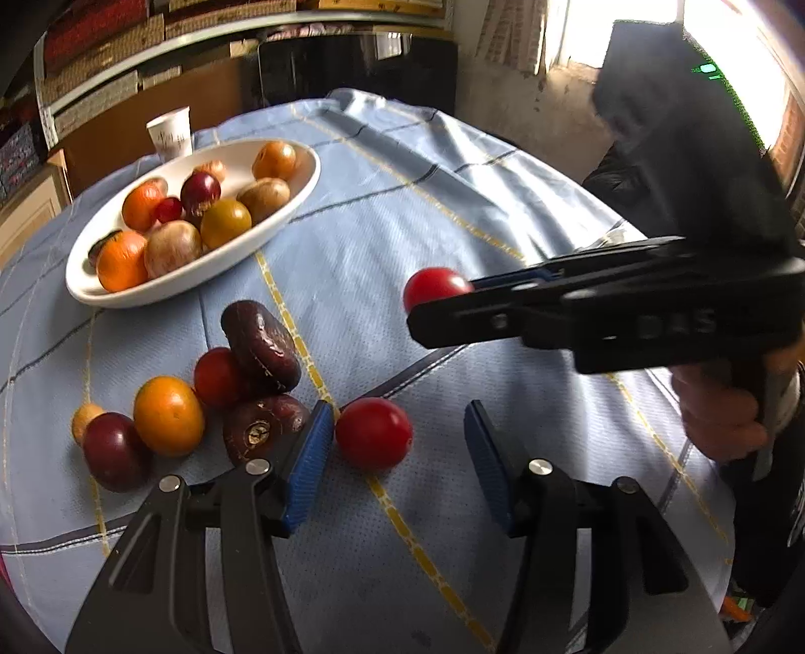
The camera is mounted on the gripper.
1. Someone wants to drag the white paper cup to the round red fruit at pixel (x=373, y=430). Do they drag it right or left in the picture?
right
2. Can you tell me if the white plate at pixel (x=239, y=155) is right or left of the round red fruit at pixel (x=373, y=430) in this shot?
left
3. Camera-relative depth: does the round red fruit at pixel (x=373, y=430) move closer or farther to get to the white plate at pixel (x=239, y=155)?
farther
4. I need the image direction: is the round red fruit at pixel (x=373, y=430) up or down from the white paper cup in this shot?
down
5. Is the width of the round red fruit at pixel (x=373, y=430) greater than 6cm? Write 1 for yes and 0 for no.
0
